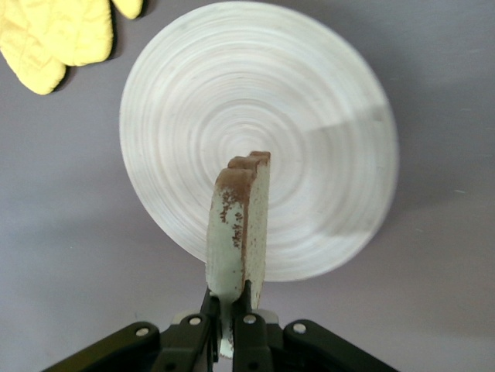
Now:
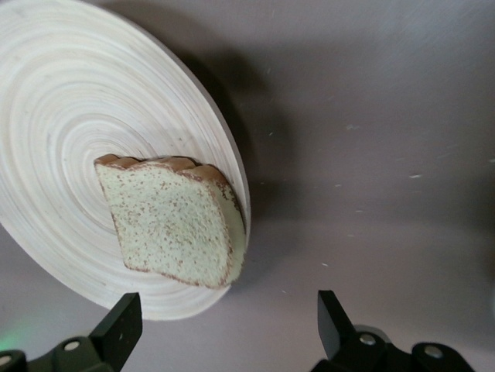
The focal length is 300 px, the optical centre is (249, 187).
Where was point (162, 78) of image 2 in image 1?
[308, 48]
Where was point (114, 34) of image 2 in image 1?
[264, 22]
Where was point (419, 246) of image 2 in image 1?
out of view
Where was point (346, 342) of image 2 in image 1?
on the gripper
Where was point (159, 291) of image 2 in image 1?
[300, 253]
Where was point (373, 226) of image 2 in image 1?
out of view
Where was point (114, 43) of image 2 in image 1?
[263, 30]
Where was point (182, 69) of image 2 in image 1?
[331, 33]
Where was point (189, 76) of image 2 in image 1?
[337, 38]
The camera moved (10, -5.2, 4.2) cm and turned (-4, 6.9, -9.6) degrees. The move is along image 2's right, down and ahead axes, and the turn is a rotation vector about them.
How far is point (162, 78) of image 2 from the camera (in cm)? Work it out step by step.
In image 1: (308, 48)
Lens distortion: small
Corrected for the turn = (308, 48) rotated by (4, -6.9, 9.6) degrees = (297, 34)
Disparity in x = 297 − 162 = 135 px
Pixels from centre = 297 − 249 = 48 px
Depth = (focal length × move right − pixels from centre × move ahead) / disparity = (300 × 10 − 48 × 4.2) / 135 = (3000 − 201.6) / 135 = 2798.4 / 135 = 20.7 cm
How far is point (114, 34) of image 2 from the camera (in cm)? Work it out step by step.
In image 1: (264, 22)
Lens distortion: small
Corrected for the turn = (264, 22) rotated by (4, -6.9, 9.6) degrees = (258, -4)
Disparity in x = 258 − 114 = 144 px
Pixels from centre = 258 − 249 = 9 px
Depth = (focal length × move right − pixels from centre × move ahead) / disparity = (300 × 10 − 9 × 4.2) / 144 = (3000 − 37.8) / 144 = 2962.2 / 144 = 20.6 cm
